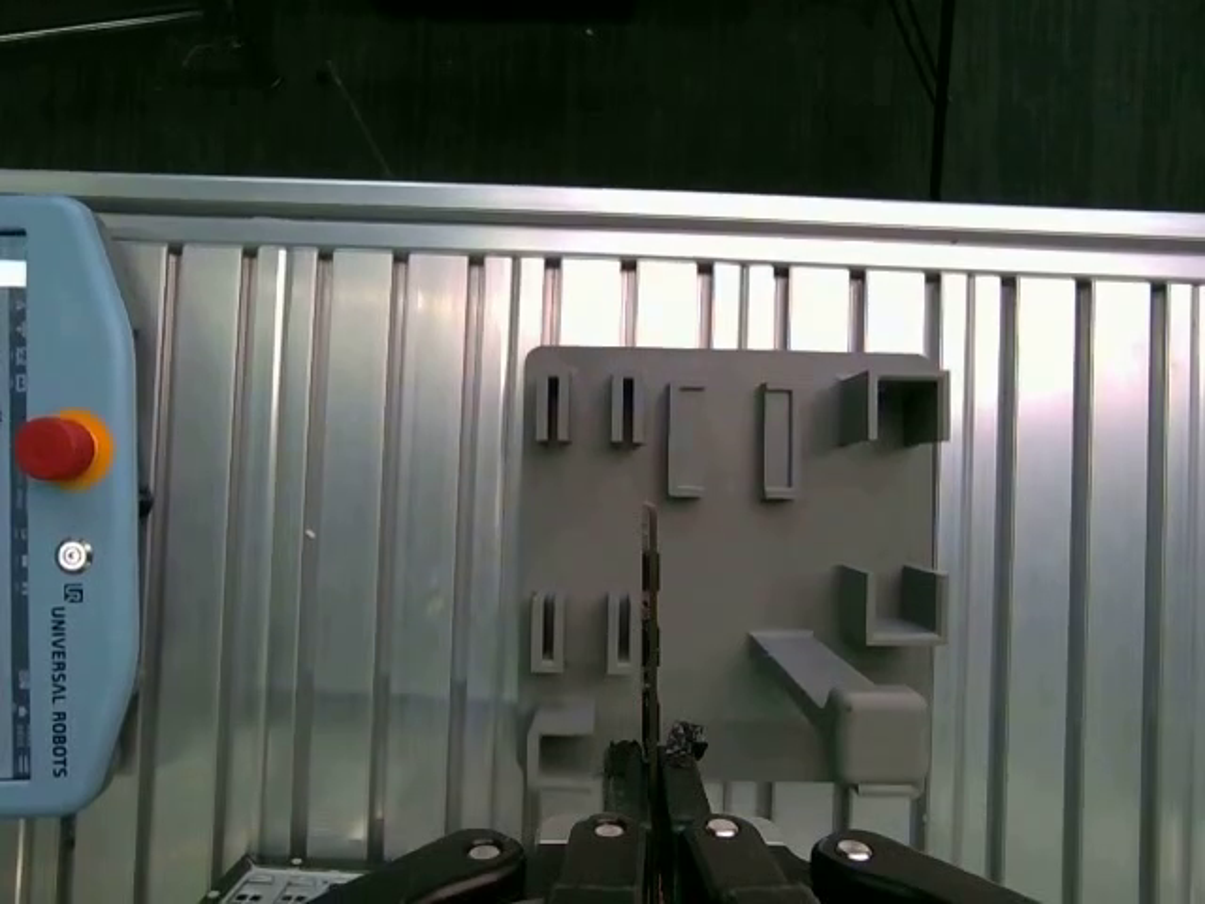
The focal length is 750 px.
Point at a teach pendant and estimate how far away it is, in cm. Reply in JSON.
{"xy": [57, 624], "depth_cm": 34.3}
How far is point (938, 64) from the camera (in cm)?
105.0
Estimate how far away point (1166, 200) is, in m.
1.196
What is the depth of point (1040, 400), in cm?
38.3
